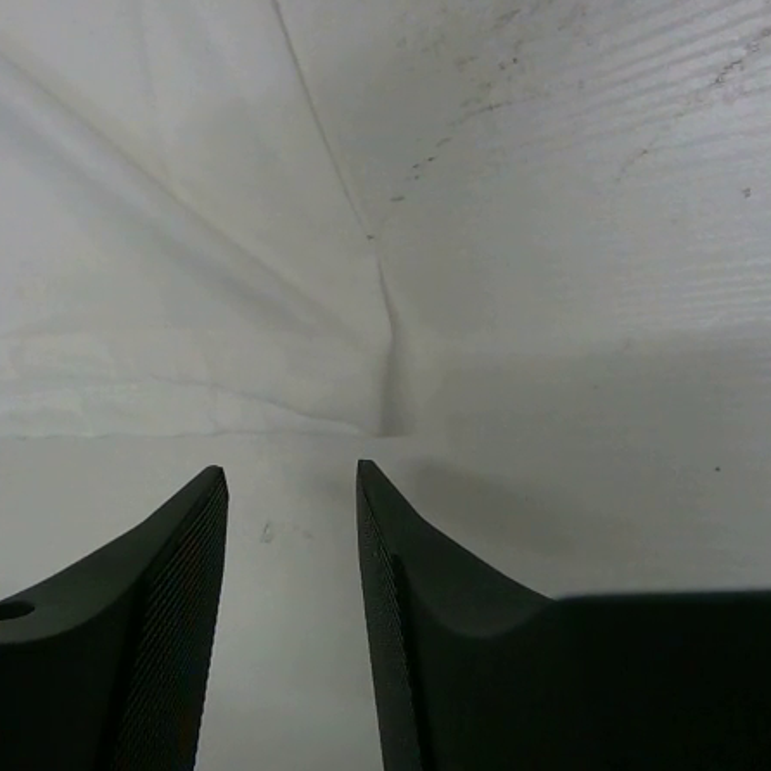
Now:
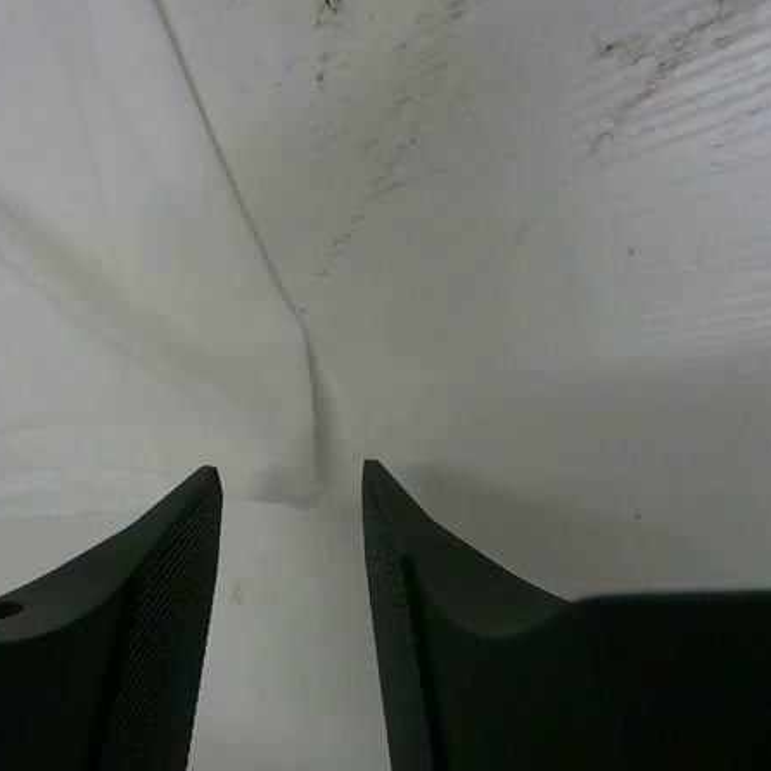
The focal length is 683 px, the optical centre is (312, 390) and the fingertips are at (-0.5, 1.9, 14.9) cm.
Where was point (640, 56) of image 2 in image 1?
out of view
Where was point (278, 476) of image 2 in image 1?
[340, 404]
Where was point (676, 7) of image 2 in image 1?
out of view
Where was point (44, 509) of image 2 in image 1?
[60, 429]
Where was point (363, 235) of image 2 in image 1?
[448, 160]
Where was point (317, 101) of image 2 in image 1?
[410, 9]
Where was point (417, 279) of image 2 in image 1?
[504, 210]
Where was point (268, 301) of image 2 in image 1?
[337, 223]
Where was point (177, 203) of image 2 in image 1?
[242, 106]
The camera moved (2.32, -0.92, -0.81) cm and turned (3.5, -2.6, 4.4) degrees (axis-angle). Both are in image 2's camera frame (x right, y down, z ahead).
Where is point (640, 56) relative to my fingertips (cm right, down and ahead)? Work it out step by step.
Same point in image 1: out of view, so can't triangulate
Estimated depth ≈ 13.4 cm
Right of the camera ≈ 6.5 cm
Down from the camera ≈ -6.7 cm
From the fingertips = (right, down, depth) - fingertips = (6.5, -6.7, 13.4) - (-0.5, 1.9, 14.9) = (7.0, -8.6, -1.5) cm
Would closing now pinch that exact spot? no
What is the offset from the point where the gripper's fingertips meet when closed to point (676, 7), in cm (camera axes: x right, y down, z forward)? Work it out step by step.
Same point in image 1: out of view, so can't triangulate
Estimated depth ≈ 13.0 cm
Right of the camera ≈ 7.1 cm
Down from the camera ≈ -7.4 cm
From the fingertips = (right, down, depth) - fingertips = (7.1, -7.4, 13.0) - (-0.5, 1.9, 14.9) = (7.6, -9.3, -1.9) cm
Would closing now pinch that exact spot? no
